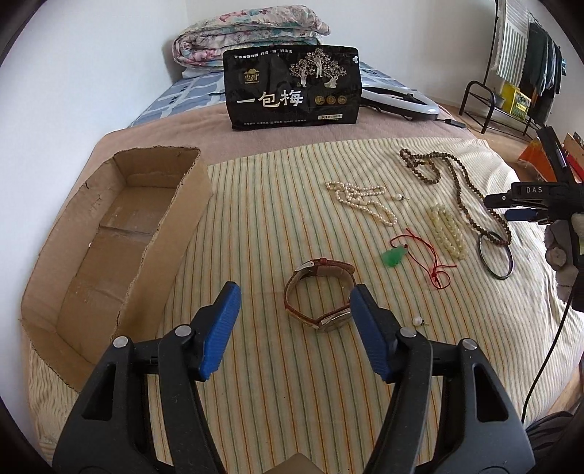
Measured point to point, the brown-strap watch located at [318, 293] and the black snack bag located at [294, 87] are 0.330 m apart.
The camera is separated from the point at [134, 245] by 0.208 m.
As for the black snack bag located at [294, 87] and the point at [387, 98], the farther away is the point at [387, 98].
Looking through the camera, the open cardboard box located at [109, 248] is about 0.205 m away.
In camera coordinates, the brown-strap watch located at [318, 293] has a depth of 0.184 m.
Seen from the camera, of the point at [337, 341] and the point at [223, 226] the further one is the point at [223, 226].
